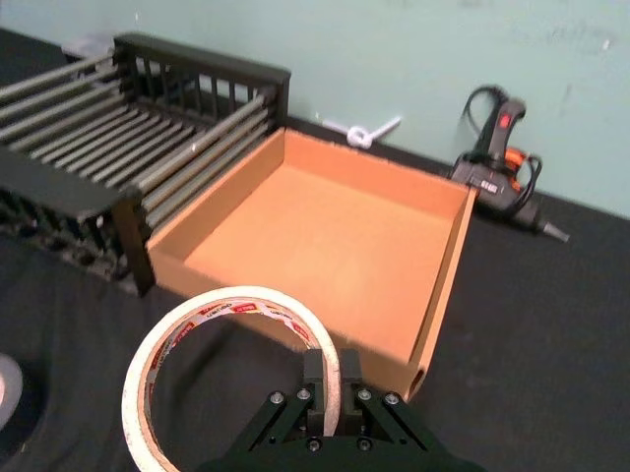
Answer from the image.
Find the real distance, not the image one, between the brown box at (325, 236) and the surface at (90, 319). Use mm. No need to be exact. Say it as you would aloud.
one hundred ninety millimetres

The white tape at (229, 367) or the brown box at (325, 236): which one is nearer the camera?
the white tape

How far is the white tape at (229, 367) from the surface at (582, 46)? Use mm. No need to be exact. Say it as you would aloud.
three hundred eighty-nine millimetres

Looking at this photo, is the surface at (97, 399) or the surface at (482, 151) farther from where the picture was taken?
the surface at (482, 151)

